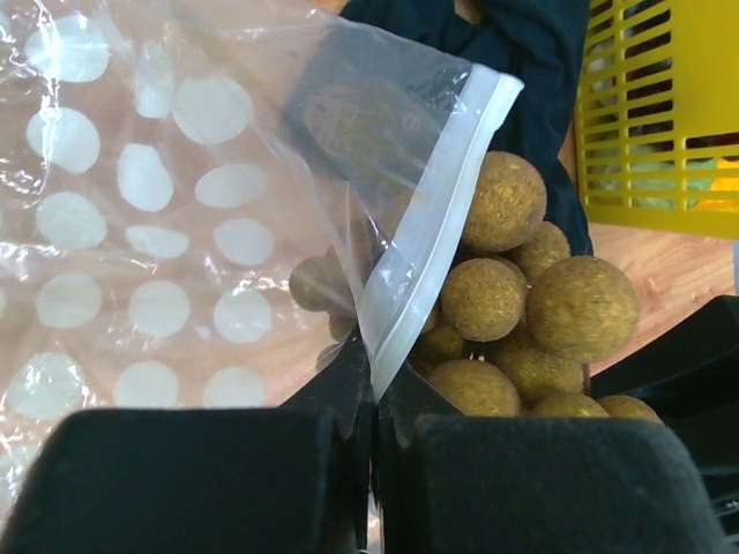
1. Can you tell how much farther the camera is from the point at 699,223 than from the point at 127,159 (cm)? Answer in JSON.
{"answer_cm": 5.2}
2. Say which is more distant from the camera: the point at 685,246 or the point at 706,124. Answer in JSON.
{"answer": "point at 685,246"}
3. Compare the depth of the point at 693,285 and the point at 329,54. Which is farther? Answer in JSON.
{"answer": "point at 693,285"}
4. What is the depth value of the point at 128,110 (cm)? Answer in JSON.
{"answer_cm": 28.2}
